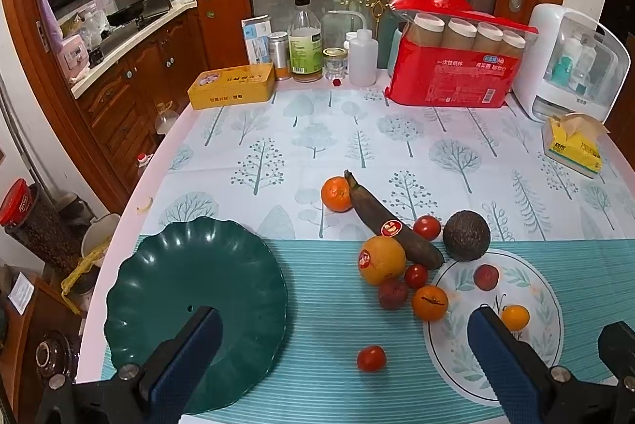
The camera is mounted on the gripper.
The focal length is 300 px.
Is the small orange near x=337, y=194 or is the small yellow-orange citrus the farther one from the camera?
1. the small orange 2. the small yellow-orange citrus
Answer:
1
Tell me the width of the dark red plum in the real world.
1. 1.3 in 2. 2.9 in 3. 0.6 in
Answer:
1
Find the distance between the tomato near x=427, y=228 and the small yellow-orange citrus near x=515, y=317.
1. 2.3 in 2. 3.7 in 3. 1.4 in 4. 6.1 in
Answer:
4
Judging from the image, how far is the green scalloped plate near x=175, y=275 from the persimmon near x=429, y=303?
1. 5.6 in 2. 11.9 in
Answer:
2
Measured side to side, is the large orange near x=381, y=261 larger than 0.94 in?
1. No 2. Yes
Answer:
2
